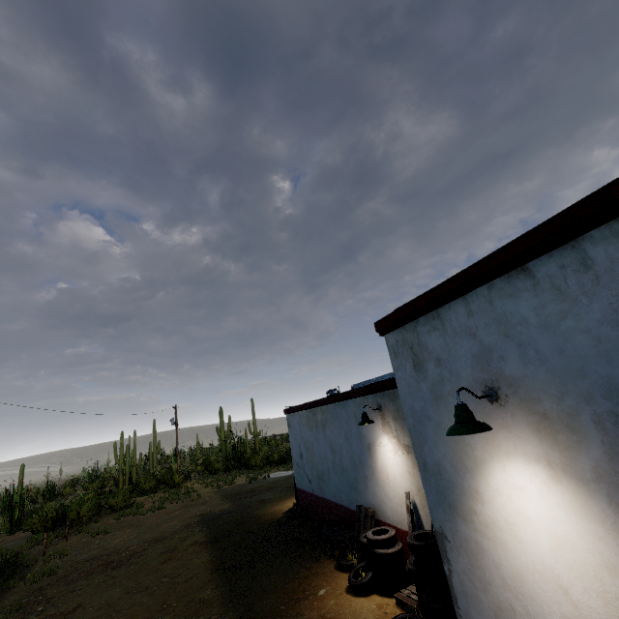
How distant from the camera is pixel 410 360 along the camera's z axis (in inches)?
185

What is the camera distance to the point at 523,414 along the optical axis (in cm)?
320

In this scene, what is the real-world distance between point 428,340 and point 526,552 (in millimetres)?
2445

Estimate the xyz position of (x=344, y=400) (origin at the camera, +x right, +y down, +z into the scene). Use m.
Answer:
(1.12, 2.89, 9.80)

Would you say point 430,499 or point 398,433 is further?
point 398,433

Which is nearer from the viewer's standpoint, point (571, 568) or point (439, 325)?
point (571, 568)

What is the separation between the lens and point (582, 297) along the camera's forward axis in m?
2.71

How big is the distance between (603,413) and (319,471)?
10702mm

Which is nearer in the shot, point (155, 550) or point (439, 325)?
point (439, 325)

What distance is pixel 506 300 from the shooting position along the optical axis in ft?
10.9

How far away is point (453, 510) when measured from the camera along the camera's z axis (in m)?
4.06

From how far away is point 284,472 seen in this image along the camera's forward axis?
28.6 meters

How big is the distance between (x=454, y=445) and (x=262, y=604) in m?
6.33

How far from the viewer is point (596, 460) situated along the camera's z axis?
105 inches

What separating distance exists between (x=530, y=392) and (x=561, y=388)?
293 millimetres

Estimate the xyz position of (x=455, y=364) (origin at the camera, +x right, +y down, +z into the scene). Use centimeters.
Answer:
(186, 70, 396)

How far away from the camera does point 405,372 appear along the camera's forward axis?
15.8 feet

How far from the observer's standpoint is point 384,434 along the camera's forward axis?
7973mm

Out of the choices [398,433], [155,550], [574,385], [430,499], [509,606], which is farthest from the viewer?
[155,550]

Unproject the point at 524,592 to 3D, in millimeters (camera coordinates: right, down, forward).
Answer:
(2256, 2965, 3244)

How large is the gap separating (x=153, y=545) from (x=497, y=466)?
1535 centimetres

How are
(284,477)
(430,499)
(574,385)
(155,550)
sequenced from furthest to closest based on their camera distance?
(284,477) → (155,550) → (430,499) → (574,385)

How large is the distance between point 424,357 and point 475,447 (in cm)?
126
